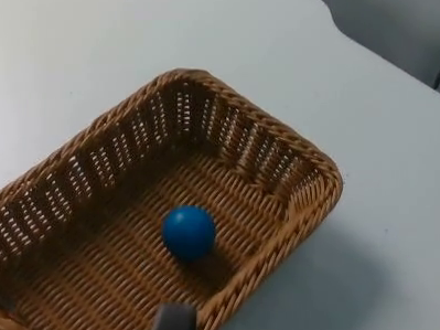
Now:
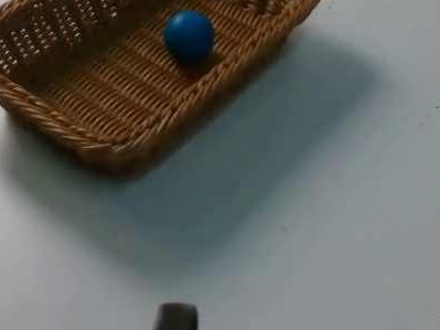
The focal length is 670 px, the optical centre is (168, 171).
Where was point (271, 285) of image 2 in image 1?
out of view
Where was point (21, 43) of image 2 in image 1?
[8, 232]
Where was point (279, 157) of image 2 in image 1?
out of view
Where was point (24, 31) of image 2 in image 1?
[13, 220]
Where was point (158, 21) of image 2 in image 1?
[158, 196]
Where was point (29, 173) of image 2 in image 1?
out of view
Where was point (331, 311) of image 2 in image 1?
out of view
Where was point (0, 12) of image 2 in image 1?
out of view
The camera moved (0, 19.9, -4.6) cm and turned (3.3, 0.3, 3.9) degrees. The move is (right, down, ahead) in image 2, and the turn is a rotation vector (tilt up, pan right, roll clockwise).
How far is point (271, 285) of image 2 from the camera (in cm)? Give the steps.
In image 1: out of view, so can't triangulate
Depth by eye: about 46.5 cm
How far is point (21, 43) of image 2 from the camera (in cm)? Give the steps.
In image 1: (8, 232)
Lens distortion: small
With the camera's turn undone = (8, 232) rotated by (-3.3, -0.3, -3.9) degrees = (9, 282)
Disparity in y = 282 - 43 = 239 px
Pixels from centre = 282 - 171 = 111 px
Depth = (focal length * move down - pixels from centre * move ahead) / disparity = (670 * 19.9 - 111 * (-4.6)) / 239 = (13333 - (-510.6)) / 239 = 13843.6 / 239 = 57.9 cm
